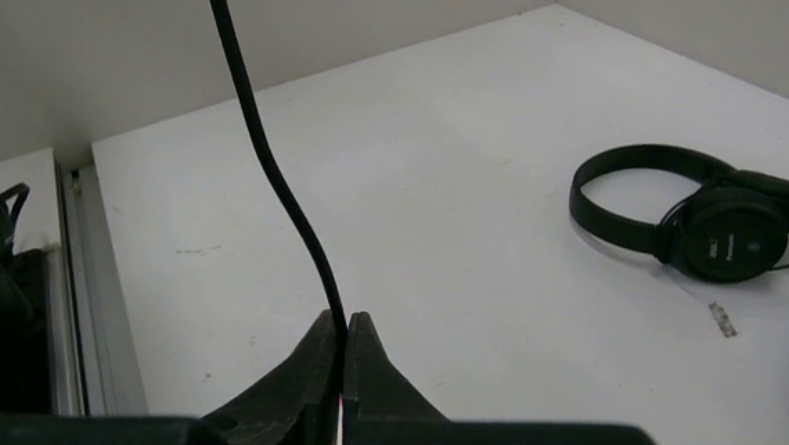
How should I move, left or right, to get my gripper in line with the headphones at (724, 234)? right
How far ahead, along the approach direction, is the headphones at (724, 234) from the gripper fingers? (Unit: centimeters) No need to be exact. 17 cm
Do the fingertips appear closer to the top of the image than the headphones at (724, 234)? no
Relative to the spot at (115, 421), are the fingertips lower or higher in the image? higher
